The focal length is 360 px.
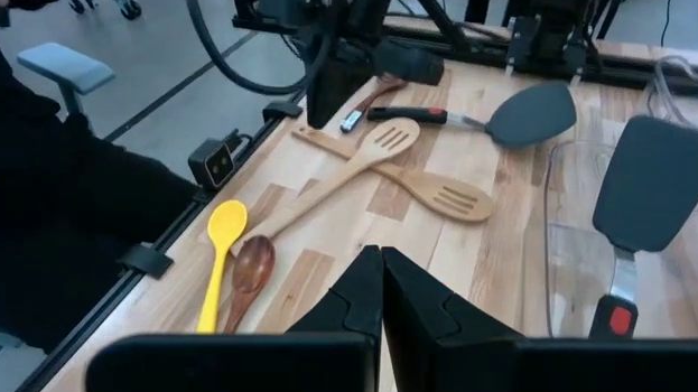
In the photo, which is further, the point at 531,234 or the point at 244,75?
the point at 244,75

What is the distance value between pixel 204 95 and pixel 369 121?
193.2cm

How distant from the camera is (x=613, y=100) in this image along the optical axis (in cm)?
58.2

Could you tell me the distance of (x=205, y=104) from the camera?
212.4 cm

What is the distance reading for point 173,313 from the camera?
0.35 meters

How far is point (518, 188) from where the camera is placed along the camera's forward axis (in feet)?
1.49

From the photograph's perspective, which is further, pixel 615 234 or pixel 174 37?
pixel 174 37

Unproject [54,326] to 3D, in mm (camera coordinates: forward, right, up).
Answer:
(612, -502, -222)

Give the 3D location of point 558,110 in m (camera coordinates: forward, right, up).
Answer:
(0.472, 0.271, 0.111)

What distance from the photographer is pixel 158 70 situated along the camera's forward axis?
7.970ft

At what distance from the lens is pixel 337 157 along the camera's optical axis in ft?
1.65

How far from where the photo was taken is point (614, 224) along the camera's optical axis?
1.081 ft

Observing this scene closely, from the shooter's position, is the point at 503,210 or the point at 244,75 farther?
the point at 244,75

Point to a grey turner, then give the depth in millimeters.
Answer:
(538, 113), 487 millimeters

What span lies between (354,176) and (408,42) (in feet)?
1.22

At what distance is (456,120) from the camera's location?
542 mm

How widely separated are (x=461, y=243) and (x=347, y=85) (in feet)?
0.68

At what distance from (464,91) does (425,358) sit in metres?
0.61
